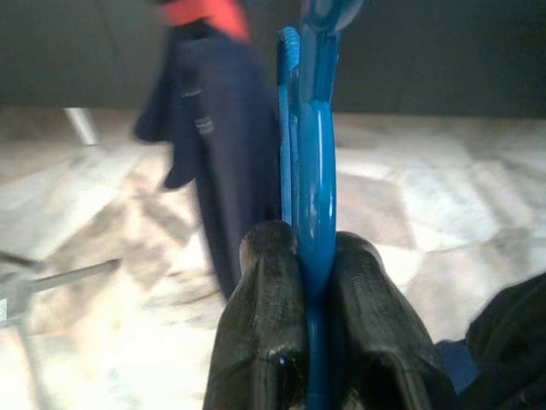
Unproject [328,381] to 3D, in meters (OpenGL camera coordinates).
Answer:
(0.011, -0.034, -0.067)

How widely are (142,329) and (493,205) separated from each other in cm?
104.2

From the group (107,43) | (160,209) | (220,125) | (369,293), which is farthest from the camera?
(160,209)

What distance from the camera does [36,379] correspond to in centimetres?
71.6

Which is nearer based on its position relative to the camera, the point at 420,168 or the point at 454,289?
the point at 454,289

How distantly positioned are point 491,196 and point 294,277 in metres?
1.194

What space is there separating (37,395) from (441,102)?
1.178 m

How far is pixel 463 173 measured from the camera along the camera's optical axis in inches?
43.87

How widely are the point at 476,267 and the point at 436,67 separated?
52.7cm

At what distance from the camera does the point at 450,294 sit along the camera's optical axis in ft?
2.775

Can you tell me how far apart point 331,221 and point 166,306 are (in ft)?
2.742

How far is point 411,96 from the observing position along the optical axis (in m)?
0.912

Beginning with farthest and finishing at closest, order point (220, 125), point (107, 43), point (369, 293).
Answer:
point (107, 43) > point (220, 125) > point (369, 293)

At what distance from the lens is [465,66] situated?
84.7cm

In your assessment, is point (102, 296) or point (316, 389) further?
point (102, 296)

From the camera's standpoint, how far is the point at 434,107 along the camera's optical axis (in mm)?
936

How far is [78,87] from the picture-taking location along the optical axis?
92.0cm

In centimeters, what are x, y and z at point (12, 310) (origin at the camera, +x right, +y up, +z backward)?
(-42.4, -16.7, -54.9)

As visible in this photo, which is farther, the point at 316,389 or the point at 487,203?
the point at 487,203

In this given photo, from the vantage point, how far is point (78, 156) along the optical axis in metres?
1.136

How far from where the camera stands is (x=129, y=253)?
0.907 m

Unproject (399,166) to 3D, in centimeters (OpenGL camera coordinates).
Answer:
(41.3, 13.3, -113.2)

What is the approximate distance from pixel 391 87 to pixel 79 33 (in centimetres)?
78.8
